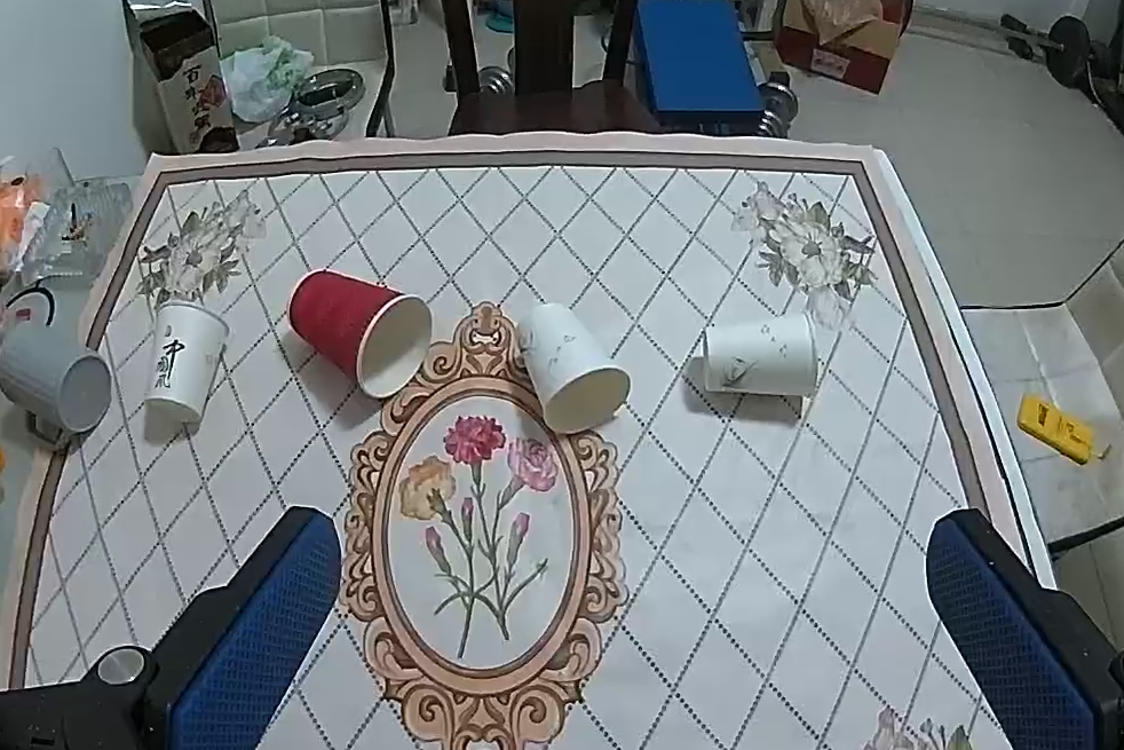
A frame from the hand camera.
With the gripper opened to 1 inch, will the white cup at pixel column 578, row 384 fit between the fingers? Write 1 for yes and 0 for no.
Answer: 0
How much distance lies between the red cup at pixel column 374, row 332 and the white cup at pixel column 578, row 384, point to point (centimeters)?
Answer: ~17.3 centimeters.
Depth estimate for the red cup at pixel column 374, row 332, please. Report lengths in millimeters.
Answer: ~546 millimeters.
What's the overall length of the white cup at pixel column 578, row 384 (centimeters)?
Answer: ~10.7 centimeters.
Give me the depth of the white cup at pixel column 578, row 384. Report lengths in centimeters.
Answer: ~52.9 centimeters.
